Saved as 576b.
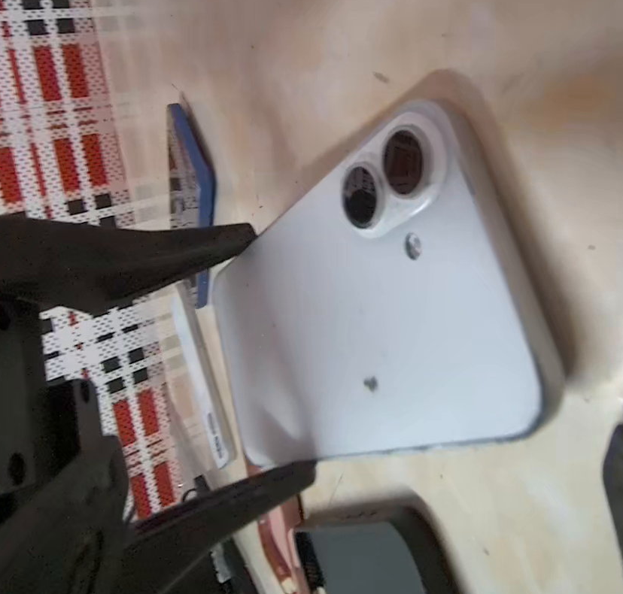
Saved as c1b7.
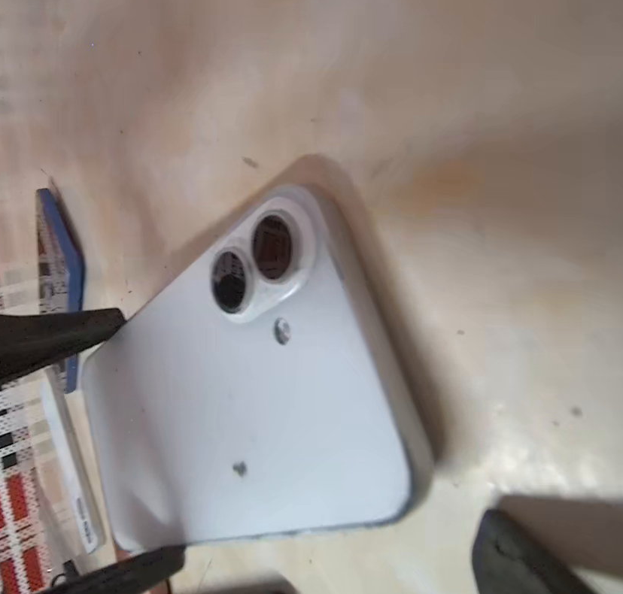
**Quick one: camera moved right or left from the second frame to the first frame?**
Left

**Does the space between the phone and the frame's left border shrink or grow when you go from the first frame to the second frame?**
Shrink

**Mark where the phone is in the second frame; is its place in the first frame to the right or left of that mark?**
Right

